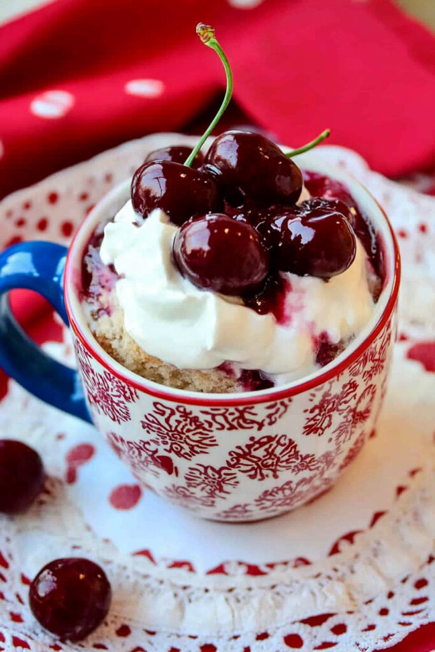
1. From where the camera stands, is the spot at (x=41, y=151) or the whipped cream swirl closer? Answer in a sentence.
The whipped cream swirl is the nearer one.
2. How far into the scene is the glossy cherry near (x=252, y=170), counting from the camera? Give it in cm. Tell me briefly.
About 29.1 centimetres.
3. depth from camera for the spot at (x=85, y=337)
Give it in cm. Tell me briefly.
Maybe 29.5 centimetres.
